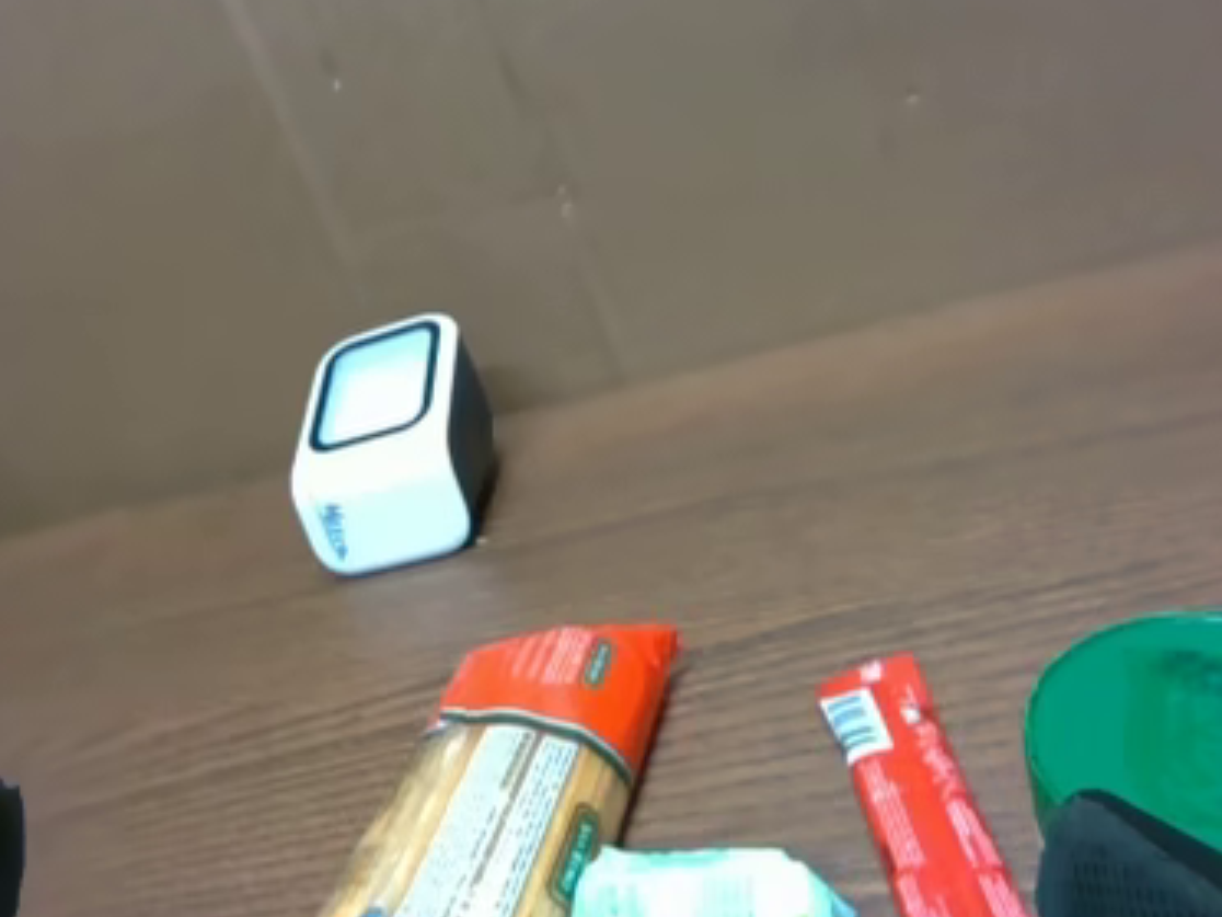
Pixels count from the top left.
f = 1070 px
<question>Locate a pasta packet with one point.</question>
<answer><494, 829></answer>
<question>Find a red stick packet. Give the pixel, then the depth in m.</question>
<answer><924, 816>, 0.293 metres</answer>
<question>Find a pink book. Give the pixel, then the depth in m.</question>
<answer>no pink book in this image</answer>
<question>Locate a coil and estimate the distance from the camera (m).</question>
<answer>not in view</answer>
